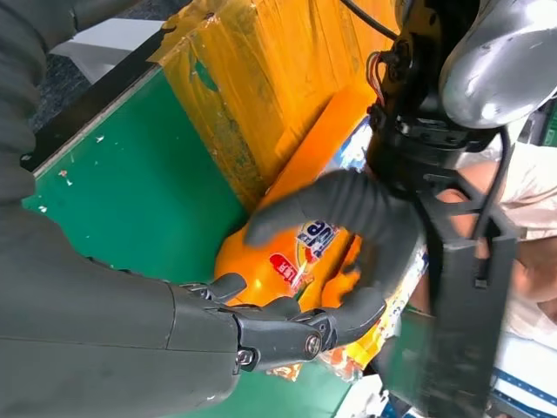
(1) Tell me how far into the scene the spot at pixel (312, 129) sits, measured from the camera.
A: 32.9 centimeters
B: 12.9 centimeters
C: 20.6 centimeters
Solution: A
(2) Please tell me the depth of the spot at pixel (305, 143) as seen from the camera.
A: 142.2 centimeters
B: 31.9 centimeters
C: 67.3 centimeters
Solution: B
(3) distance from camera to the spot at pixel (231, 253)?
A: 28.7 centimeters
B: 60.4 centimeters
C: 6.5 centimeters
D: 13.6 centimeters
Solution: A
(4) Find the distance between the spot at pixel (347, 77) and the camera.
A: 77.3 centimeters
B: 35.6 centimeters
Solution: B
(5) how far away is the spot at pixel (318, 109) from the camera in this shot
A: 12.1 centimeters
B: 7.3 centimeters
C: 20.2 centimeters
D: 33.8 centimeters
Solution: D
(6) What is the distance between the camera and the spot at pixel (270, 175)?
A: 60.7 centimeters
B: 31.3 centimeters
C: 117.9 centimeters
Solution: B
